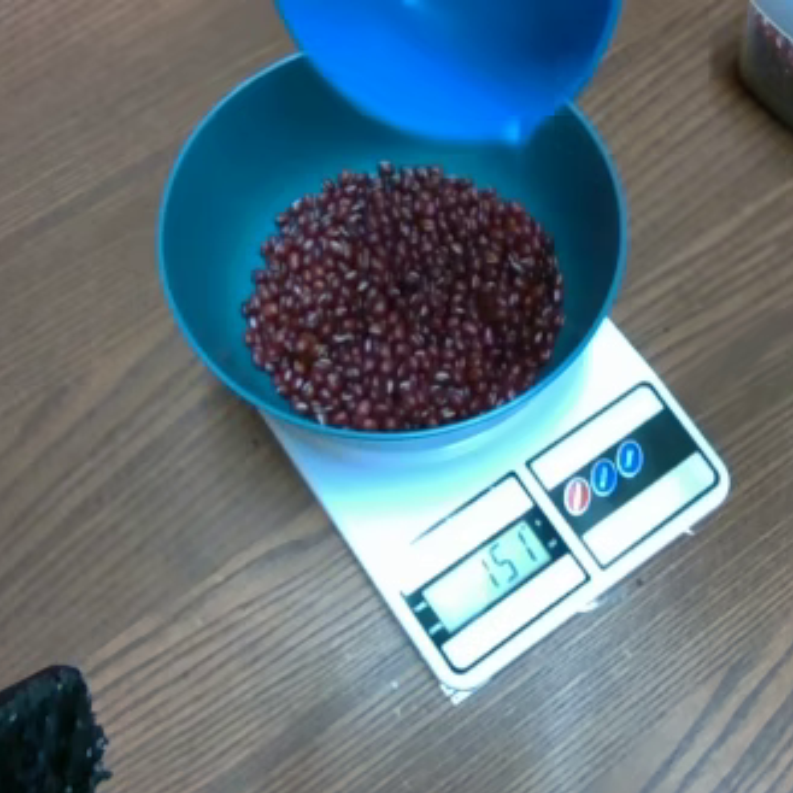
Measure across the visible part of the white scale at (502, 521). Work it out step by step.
Real span: about 15.1 cm
Opposite edges: (362, 562), (650, 369)
Apparent span = sqrt((650 - 362)^2 + (562 - 369)^2) = 347 px
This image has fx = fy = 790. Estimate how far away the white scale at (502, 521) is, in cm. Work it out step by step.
Distance from the camera = focal length * real span / apparent span = 790 * 15.1 / 347 = 34.4 cm
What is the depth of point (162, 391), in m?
0.364
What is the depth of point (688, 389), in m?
0.370
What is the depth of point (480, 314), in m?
0.319
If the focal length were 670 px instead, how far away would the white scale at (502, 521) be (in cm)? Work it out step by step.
Distance from the camera = focal length * real span / apparent span = 670 * 15.1 / 347 = 29.2 cm
